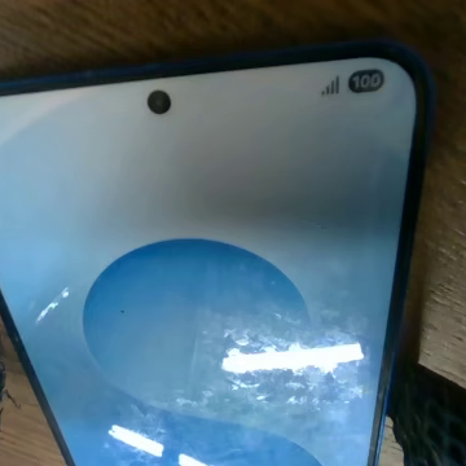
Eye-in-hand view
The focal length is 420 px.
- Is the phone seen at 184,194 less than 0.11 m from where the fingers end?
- Yes
